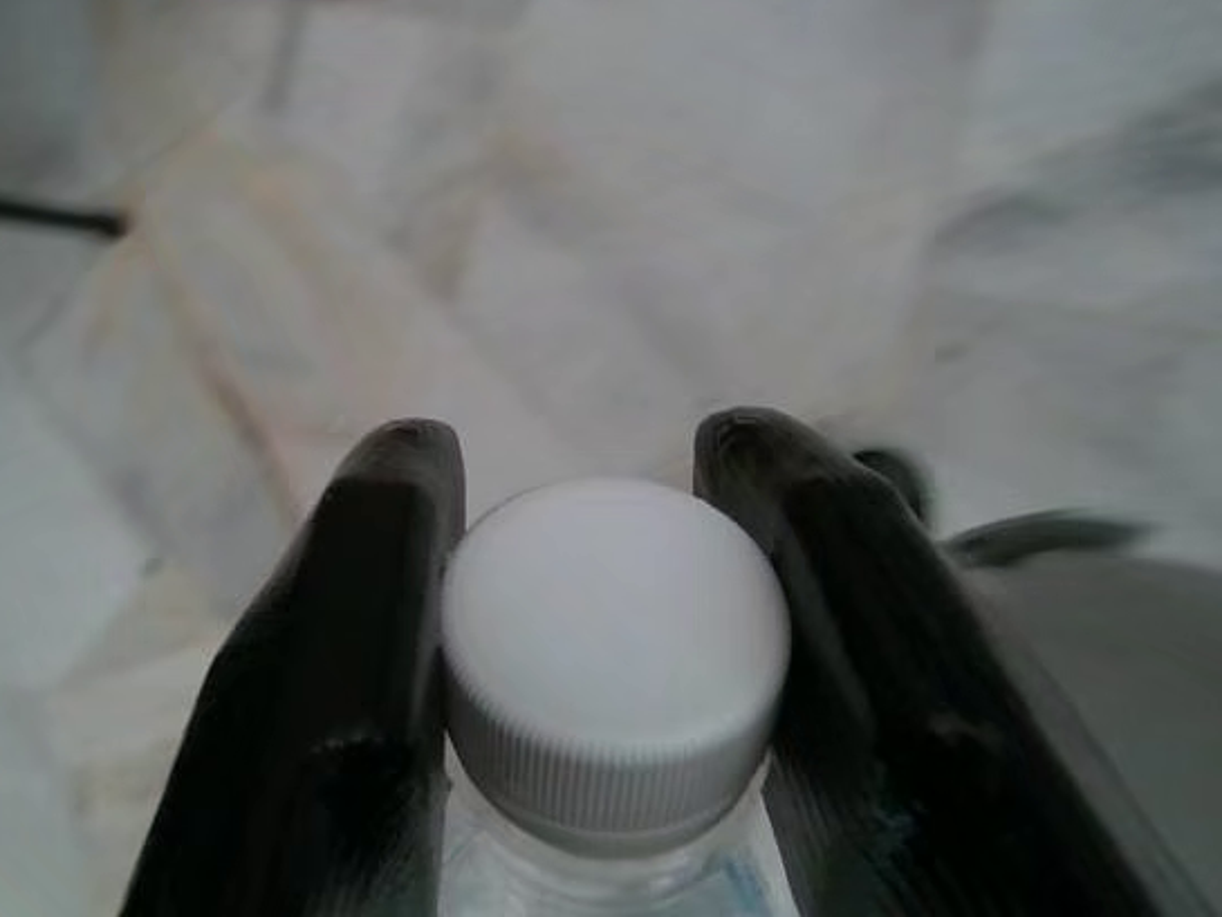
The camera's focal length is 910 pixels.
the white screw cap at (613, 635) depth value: 0.068 m
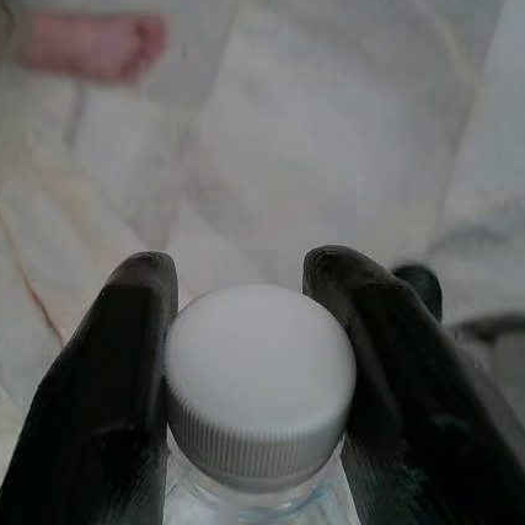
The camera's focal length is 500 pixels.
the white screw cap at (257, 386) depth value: 0.066 m
